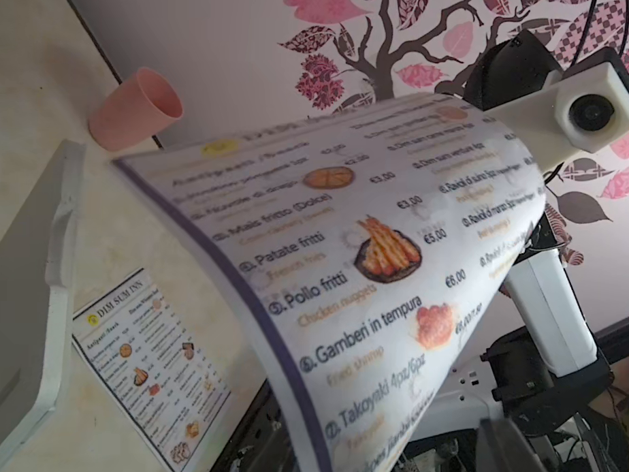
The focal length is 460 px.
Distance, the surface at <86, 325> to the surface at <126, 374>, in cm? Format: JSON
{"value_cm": 6.7}
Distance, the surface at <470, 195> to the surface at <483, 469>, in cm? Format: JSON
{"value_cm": 7.4}
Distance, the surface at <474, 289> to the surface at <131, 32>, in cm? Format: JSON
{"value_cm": 87.3}
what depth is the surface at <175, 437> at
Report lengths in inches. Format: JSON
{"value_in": 22.7}
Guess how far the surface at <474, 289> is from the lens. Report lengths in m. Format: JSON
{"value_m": 0.124}
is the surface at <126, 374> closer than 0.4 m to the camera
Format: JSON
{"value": false}
